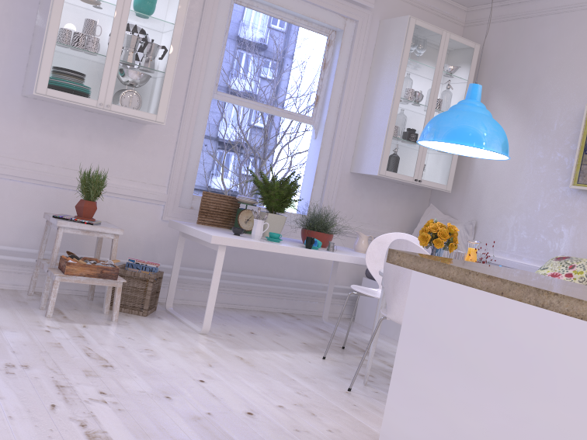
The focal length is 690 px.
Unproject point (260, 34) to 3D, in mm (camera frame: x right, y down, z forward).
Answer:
(-258, -1459, 5410)

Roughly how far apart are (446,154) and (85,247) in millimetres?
3013

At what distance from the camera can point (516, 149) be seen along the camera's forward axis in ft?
18.1

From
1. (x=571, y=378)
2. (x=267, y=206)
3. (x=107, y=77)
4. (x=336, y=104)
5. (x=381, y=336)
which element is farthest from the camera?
(x=336, y=104)

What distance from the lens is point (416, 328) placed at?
2013mm

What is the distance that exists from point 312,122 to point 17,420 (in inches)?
149

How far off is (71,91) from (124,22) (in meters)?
0.55

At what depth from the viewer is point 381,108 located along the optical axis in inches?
220

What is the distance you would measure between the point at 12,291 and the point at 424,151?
3.28 meters

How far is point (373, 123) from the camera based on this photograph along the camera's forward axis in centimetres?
564

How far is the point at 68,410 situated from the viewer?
2.62m

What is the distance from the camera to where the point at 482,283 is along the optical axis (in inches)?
71.6

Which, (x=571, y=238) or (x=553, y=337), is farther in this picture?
(x=571, y=238)

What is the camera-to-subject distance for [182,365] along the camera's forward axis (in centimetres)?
352

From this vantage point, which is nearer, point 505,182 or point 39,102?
point 39,102

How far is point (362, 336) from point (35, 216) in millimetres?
2473

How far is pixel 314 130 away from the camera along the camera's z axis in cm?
576

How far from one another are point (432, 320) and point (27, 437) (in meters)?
1.39

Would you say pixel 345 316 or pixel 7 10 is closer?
pixel 7 10

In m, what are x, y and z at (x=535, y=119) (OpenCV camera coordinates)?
(1.93, -0.80, 5.39)

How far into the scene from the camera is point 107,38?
430 cm

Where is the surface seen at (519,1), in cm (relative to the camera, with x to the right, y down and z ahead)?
(189, -183, 563)

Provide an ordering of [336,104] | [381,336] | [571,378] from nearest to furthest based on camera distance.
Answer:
[571,378], [381,336], [336,104]
